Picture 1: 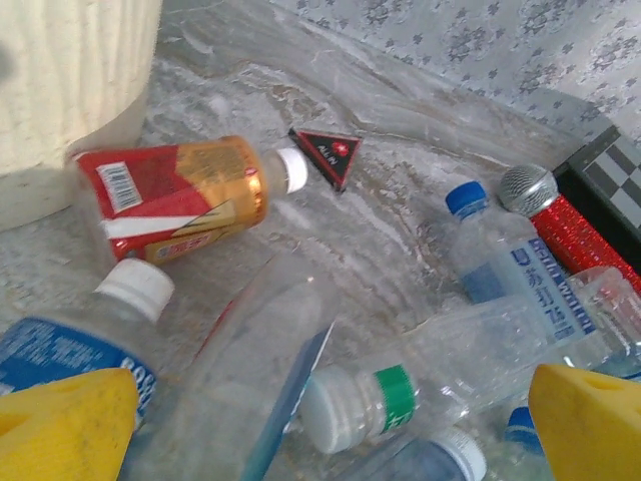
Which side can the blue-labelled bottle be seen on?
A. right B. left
A.

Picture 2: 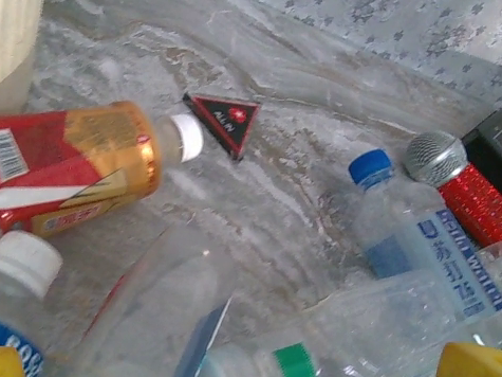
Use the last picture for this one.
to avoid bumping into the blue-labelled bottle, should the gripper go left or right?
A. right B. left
B.

